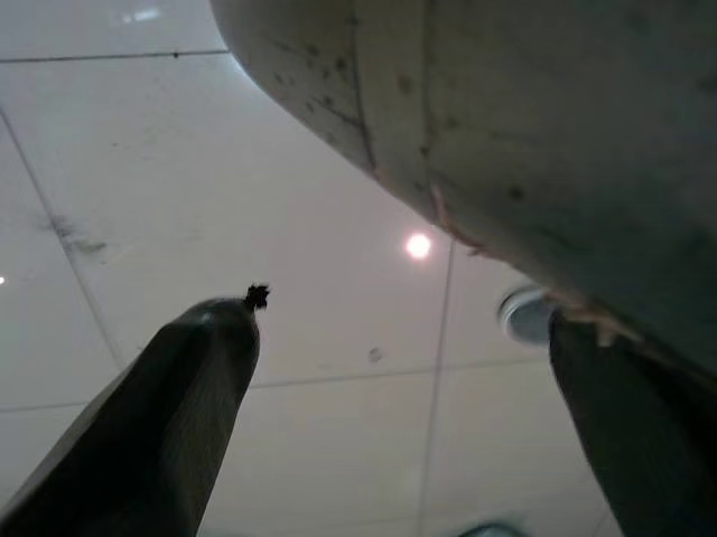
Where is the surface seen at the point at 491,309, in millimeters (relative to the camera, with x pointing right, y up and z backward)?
(220, -70, -777)

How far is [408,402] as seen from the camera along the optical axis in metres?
0.903

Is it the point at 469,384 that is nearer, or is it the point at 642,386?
the point at 642,386

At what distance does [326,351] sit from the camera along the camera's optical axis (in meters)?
0.807

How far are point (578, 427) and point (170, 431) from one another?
0.074m

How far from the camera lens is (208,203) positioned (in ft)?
2.069

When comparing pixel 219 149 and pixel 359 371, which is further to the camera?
pixel 359 371

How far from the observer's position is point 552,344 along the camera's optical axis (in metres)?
0.098

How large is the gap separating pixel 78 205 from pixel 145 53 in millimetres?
234

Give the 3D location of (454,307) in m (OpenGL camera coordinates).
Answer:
(0.154, -0.065, -0.766)

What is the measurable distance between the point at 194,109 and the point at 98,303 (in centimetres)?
36.4

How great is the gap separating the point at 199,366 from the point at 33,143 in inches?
25.37

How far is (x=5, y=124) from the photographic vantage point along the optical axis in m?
0.542

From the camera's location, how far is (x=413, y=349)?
0.834m

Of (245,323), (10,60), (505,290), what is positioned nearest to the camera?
(245,323)

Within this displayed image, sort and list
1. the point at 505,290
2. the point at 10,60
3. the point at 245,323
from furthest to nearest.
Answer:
1. the point at 505,290
2. the point at 10,60
3. the point at 245,323

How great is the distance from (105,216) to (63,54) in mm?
211

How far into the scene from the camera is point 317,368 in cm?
82.7

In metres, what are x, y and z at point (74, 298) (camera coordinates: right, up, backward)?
(-0.453, -0.046, -0.707)

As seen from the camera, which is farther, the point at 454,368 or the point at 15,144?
the point at 454,368

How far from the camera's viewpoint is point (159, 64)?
0.528m

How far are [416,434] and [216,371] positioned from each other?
97.0 centimetres

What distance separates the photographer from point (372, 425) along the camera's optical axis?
930mm
